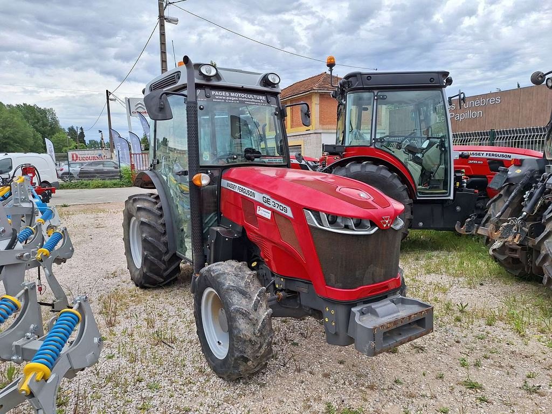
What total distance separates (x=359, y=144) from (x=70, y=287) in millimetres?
4545

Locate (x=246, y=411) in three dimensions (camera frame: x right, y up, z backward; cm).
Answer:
(-19, -132, -258)

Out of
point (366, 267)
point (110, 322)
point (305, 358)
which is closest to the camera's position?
point (366, 267)

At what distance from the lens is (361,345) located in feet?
7.70

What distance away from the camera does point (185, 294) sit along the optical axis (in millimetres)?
4609

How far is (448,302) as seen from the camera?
4.17m

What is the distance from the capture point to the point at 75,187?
2080cm

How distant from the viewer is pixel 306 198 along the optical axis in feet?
8.53

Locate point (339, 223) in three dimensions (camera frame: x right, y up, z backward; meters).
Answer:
(0.40, -0.10, -2.48)

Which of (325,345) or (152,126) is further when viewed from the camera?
(152,126)

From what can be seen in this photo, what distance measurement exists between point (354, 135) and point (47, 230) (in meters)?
4.47

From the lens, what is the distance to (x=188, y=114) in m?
3.15

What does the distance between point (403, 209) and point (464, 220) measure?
3.89 meters

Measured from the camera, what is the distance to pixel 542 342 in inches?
132

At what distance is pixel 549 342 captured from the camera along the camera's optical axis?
3316mm

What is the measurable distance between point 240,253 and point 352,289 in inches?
46.6

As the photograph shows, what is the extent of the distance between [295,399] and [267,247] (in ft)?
3.47

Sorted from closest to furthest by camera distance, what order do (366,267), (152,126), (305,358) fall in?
(366,267), (305,358), (152,126)

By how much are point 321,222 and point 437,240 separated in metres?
5.02

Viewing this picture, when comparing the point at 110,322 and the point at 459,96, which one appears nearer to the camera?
the point at 110,322

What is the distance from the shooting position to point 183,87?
379cm

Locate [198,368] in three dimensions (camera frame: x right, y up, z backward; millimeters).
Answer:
(-600, -1248, -3066)

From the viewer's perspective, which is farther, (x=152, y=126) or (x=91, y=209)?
(x=91, y=209)
